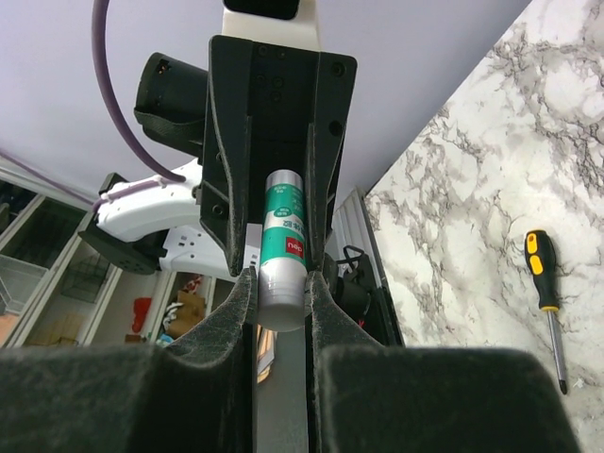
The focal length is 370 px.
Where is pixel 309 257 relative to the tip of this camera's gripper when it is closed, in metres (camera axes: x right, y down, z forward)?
(0.008, -0.008, 0.008)

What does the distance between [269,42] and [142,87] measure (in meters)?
0.112

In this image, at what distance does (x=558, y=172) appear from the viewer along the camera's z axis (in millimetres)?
408

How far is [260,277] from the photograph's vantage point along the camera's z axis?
140 millimetres

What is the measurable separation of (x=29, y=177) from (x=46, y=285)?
1753 millimetres

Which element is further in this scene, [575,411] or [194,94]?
[575,411]

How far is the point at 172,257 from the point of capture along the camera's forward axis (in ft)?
1.692

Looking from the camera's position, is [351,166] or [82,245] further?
[82,245]

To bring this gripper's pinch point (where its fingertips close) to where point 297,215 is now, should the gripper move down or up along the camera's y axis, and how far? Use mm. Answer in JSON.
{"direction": "up", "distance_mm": 26}

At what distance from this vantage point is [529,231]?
38.3cm

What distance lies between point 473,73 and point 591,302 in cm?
42.9

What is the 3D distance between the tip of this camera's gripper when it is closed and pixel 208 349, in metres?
0.078

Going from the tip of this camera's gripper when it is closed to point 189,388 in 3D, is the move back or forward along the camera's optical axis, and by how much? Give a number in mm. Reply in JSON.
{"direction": "back", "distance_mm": 103}

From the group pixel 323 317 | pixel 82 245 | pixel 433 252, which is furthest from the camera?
pixel 82 245

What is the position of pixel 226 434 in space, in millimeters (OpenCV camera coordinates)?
(-13, 35, 62)

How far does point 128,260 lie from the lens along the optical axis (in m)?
0.501

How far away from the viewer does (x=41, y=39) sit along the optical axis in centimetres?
59.5

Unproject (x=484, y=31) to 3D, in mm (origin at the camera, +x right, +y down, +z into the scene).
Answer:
(302, -332, 615)

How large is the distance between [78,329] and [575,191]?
8.711 ft

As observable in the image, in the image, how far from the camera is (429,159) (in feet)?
2.060

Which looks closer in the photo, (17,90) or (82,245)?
(17,90)

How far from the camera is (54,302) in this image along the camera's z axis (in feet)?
7.576

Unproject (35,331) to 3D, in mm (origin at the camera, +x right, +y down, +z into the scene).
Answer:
(-1585, 603, 2148)

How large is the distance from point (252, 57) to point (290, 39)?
0.088 feet

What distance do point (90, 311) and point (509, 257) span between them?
103.22 inches

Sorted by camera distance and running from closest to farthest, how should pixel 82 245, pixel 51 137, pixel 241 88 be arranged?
pixel 241 88, pixel 51 137, pixel 82 245

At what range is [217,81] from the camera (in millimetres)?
181
